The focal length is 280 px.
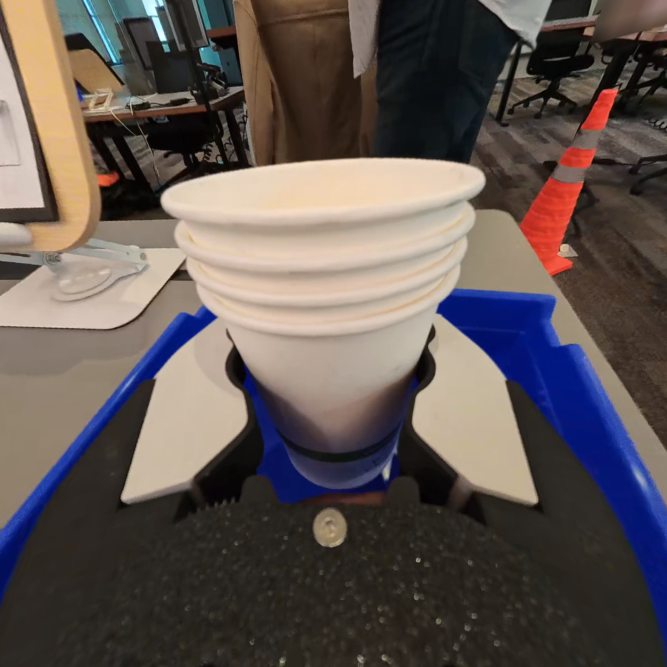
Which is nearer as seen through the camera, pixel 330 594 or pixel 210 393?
pixel 330 594

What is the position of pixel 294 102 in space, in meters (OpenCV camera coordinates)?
(-0.138, -0.822, 0.995)

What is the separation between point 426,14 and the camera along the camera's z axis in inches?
16.59

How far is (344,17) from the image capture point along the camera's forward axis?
0.859 meters

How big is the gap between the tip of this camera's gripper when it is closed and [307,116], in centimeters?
119.5

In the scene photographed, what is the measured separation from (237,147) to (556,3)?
12.244 feet

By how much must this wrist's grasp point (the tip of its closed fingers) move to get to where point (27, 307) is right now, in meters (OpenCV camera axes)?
(-0.388, -0.023, 0.212)

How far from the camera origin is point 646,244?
149.9cm

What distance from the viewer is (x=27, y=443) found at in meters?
0.233

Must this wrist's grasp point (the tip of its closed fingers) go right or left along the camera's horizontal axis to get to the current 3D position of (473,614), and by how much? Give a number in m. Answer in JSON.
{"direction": "right", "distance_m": 0.021}

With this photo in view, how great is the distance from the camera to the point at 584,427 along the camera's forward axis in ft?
0.379

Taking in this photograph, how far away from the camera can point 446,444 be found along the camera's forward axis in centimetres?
6.8

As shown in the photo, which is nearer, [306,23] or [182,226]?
[182,226]

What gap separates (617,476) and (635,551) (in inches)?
0.86

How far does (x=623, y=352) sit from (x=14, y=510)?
1.595m

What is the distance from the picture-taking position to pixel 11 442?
235 millimetres

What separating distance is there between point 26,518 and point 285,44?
1261 mm

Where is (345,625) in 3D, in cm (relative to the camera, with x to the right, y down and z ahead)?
(0.2, 4.1, 3.9)

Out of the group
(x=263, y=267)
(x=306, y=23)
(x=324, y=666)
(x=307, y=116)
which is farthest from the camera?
(x=307, y=116)

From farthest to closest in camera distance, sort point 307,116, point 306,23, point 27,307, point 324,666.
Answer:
point 307,116 → point 306,23 → point 27,307 → point 324,666

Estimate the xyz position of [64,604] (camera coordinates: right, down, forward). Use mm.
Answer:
(-42, 42, 43)

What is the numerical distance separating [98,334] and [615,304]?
1770mm

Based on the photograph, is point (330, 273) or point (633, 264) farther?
point (633, 264)

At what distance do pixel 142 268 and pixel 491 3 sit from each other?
2.100ft

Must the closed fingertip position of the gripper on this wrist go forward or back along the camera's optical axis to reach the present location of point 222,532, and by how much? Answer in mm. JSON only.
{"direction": "back", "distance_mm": 95}

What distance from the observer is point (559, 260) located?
1.402m

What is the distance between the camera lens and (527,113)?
11.011 ft
